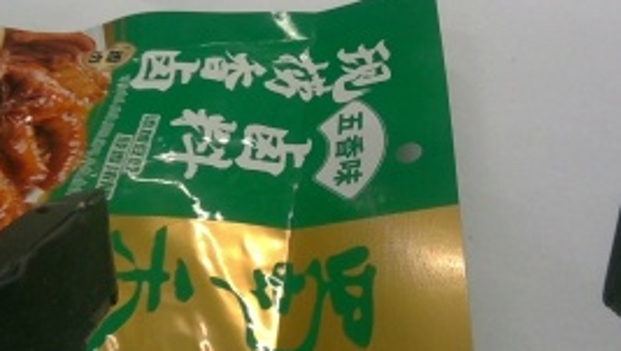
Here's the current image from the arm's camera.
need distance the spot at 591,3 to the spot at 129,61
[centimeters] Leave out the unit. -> 21.2
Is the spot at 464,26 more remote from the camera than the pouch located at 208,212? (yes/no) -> Yes
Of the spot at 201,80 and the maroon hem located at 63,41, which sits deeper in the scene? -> No maroon hem visible
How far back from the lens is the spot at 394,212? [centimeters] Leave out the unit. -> 15.0
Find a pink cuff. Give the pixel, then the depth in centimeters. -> Not visible
